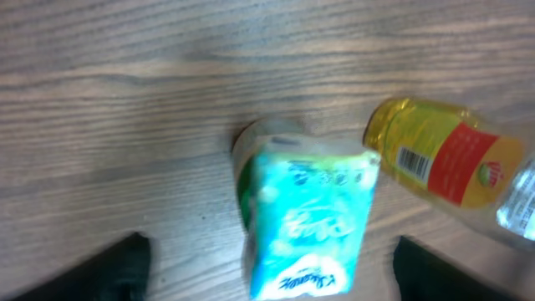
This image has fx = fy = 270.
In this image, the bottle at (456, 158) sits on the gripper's right.
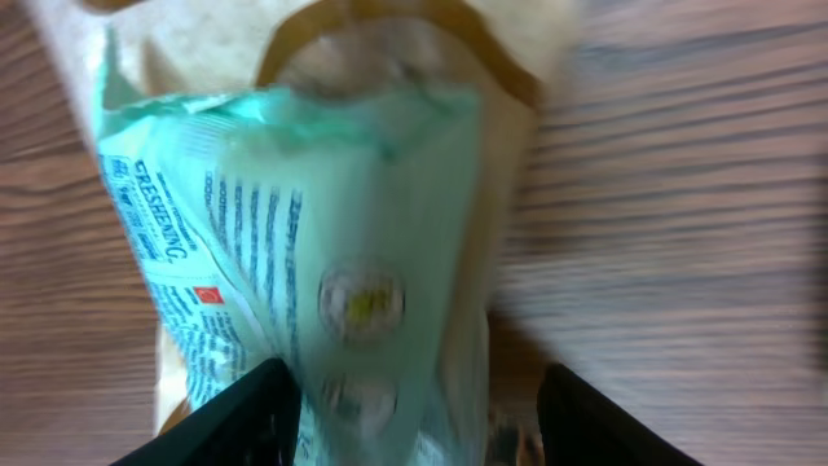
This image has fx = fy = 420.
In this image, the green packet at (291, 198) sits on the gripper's left.
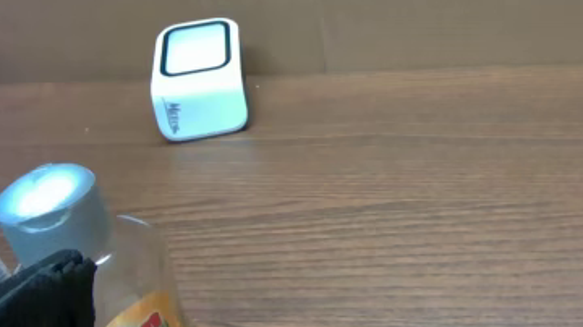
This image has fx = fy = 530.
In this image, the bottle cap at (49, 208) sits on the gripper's left.
